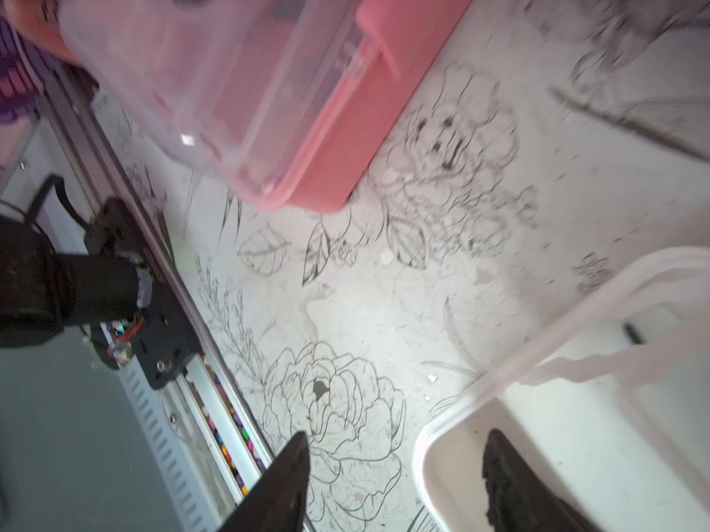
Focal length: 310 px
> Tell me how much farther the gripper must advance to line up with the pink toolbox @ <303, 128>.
About 11.6cm.
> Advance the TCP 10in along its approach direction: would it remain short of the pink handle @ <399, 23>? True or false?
False.
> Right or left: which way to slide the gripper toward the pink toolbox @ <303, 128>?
Left.
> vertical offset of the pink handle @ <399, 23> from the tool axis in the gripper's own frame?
12.5cm up.
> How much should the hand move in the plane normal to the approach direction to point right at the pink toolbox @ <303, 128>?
5.0cm left, 7.8cm up.
